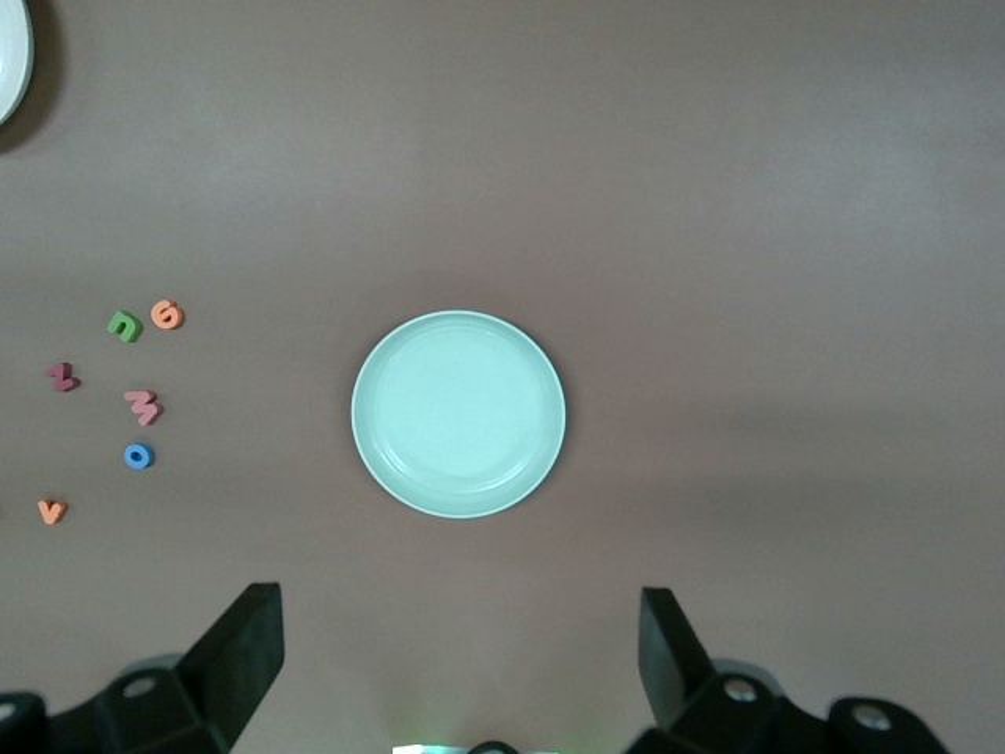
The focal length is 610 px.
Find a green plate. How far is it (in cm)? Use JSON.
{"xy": [457, 412], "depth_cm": 58.2}
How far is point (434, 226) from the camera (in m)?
0.56
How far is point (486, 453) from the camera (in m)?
0.59
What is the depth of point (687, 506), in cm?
60.4
